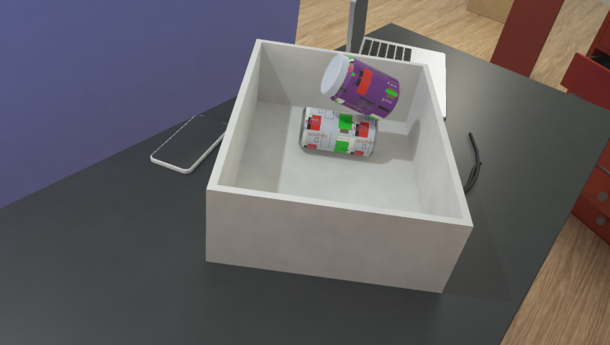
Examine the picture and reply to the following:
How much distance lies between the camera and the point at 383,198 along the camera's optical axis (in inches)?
29.95

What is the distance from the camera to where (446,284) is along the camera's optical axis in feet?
2.126

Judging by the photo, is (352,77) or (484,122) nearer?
(352,77)

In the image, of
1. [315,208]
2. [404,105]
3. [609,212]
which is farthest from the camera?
[609,212]

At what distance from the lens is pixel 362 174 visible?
2.622 feet

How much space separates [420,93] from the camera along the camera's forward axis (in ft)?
2.809

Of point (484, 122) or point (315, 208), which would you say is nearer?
point (315, 208)

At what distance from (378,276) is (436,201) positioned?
0.448 ft

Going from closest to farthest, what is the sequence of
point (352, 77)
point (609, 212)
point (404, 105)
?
point (352, 77)
point (404, 105)
point (609, 212)

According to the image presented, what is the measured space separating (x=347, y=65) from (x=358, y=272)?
30.5 cm

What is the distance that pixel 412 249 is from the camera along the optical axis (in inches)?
23.19

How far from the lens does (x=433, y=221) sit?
55.9 cm

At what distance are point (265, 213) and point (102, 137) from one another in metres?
0.713

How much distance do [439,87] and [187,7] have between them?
0.596 m

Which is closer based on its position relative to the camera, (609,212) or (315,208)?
(315,208)

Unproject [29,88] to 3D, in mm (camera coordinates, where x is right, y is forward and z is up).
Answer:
(-517, 939, 157)

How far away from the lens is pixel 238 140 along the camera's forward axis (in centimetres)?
71.3

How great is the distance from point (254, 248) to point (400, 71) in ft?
1.449

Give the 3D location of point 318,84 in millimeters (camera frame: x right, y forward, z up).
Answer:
(24, 900, 158)

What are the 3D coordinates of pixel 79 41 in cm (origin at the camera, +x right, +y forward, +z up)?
(-43.9, 97.6, 25.5)

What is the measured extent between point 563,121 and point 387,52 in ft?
1.313

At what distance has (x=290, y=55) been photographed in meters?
0.868

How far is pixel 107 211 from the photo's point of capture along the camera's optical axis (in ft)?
2.197
